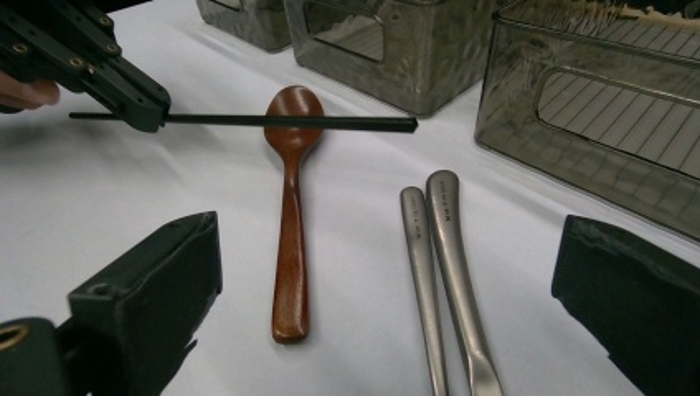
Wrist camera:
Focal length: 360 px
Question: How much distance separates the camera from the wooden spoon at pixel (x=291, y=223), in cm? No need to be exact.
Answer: Roughly 18 centimetres

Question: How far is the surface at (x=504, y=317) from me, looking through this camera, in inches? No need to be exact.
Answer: Roughly 6 inches

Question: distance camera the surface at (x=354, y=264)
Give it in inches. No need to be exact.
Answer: Roughly 7 inches

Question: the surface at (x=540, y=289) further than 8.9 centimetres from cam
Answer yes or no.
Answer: Yes

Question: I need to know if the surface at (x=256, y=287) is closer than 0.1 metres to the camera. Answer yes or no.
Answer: No

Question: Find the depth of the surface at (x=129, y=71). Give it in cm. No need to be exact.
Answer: Roughly 22 centimetres

